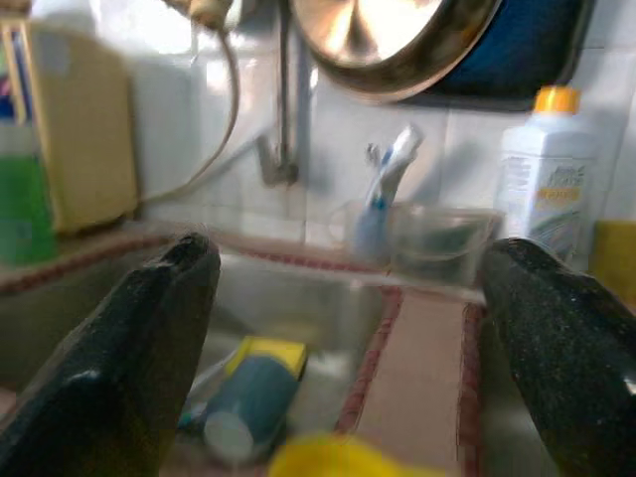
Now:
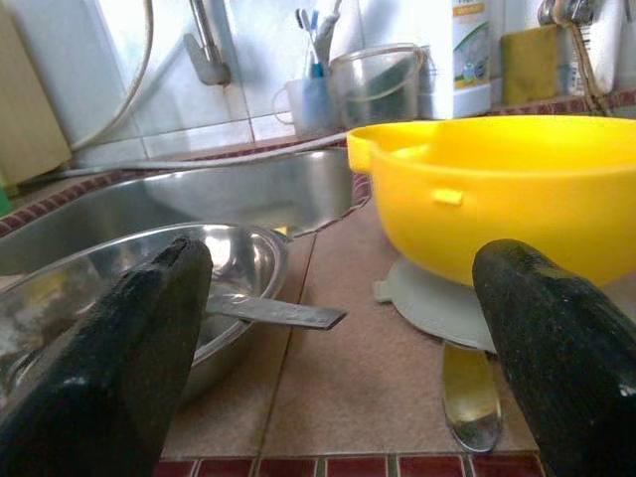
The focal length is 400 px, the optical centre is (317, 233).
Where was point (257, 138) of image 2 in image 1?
[307, 240]
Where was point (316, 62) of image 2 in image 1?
[379, 195]
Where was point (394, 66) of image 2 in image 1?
[456, 232]
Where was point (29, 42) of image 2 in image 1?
[136, 101]
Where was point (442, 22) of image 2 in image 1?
[525, 199]
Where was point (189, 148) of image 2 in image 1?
[242, 229]
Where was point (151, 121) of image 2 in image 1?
[216, 195]
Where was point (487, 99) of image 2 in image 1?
hidden
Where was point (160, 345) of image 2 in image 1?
on the gripper
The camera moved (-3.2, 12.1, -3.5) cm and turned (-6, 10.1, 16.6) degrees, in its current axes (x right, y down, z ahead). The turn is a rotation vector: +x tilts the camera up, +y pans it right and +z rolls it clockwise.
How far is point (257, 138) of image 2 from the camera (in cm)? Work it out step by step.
Match in image 1: (307, 240)
Lens distortion: small
With the camera's turn undone = (307, 240) rotated by (6, -10.1, -16.6) degrees = (233, 211)
Disparity in y = 211 - 138 = 73 px
Pixels from centre = 211 - 233 = -22 px
Depth = (focal length · move down - pixels from centre · move ahead) / disparity = (400 · 12.1 - (-22) · (-3.5)) / 73 = (4840 - 77) / 73 = 4763 / 73 = 65.2 cm
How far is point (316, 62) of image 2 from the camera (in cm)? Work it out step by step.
Match in image 1: (379, 195)
Lens distortion: small
With the camera's turn undone = (379, 195) rotated by (6, -10.1, -16.6) degrees = (290, 147)
Disparity in y = 147 - 62 = 85 px
Pixels from centre = 147 - 233 = -86 px
Depth = (focal length · move down - pixels from centre · move ahead) / disparity = (400 · 12.1 - (-86) · (-3.5)) / 85 = (4840 - 301) / 85 = 4539 / 85 = 53.4 cm
